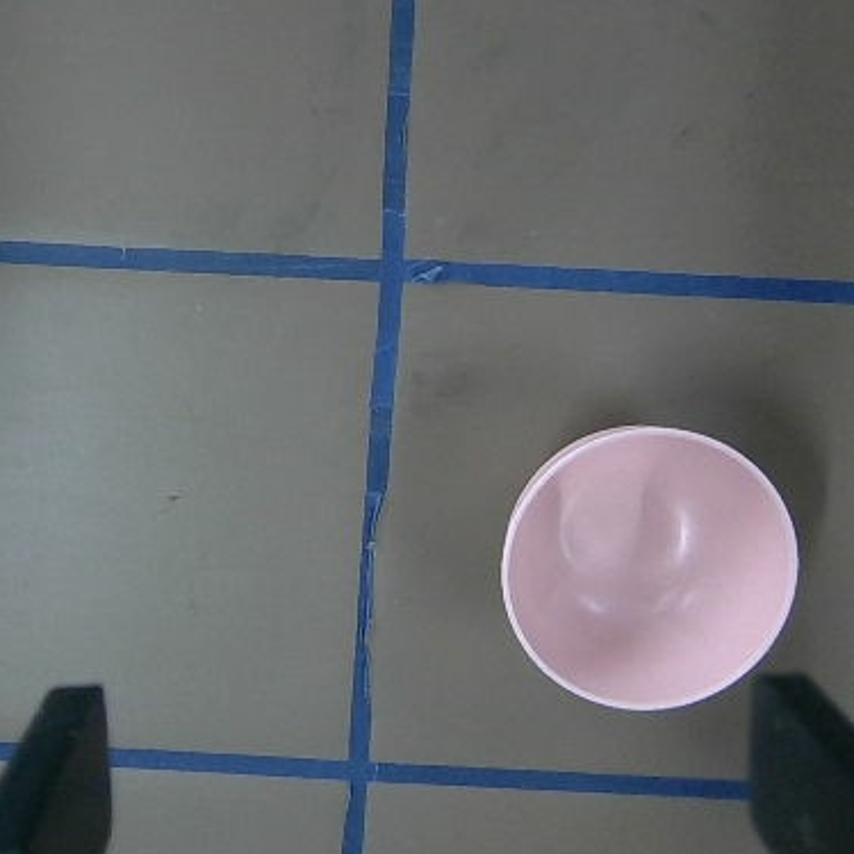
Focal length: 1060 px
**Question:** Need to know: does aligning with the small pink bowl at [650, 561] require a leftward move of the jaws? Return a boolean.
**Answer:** false

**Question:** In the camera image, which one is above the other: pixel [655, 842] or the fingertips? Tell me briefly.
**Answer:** In the camera image, the fingertips are above pixel [655, 842].

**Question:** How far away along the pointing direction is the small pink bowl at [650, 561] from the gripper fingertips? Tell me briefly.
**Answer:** Looks like 31 centimetres.

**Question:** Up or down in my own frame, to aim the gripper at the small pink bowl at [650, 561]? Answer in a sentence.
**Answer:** The gripper should go down.

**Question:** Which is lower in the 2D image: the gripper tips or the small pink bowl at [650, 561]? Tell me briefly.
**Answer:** In the 2D image, the gripper tips appear lower than the small pink bowl at [650, 561].

